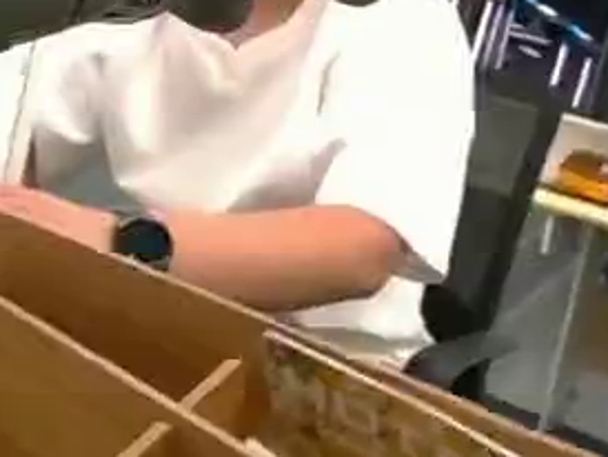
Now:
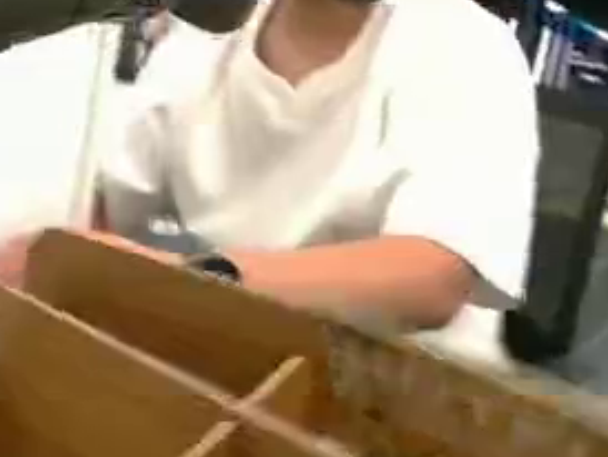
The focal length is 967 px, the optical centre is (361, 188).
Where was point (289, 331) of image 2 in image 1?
[228, 333]
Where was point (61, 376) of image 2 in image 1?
[0, 361]
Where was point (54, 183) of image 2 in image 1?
out of view
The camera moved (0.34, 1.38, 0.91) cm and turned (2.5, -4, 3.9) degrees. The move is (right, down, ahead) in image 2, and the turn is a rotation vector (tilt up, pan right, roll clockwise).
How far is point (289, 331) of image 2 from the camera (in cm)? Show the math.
Match in image 1: (228, 333)
Lens distortion: small
Corrected for the turn = (228, 333) rotated by (-2.5, 4, -3.9) degrees = (307, 382)
Disparity in y = 382 − 331 = 51 px
Pixels from centre = 382 − 188 = 194 px
Depth = (focal length × move down − pixels from centre × move ahead) / disparity = (967 × 1.38 − 194 × 0.91) / 51 = (1334.46 − 176.54) / 51 = 1157.92 / 51 = 22.7 cm
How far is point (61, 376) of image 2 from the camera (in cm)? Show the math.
Match in image 1: (0, 361)
Lens distortion: small
Corrected for the turn = (0, 361) rotated by (-2.5, 4, -3.9) degrees = (86, 422)
Disparity in y = 422 − 376 = 46 px
Pixels from centre = 422 − 188 = 234 px
Depth = (focal length × move down − pixels from centre × move ahead) / disparity = (967 × 1.38 − 234 × 0.91) / 46 = (1334.46 − 212.94) / 46 = 1121.52 / 46 = 24.4 cm
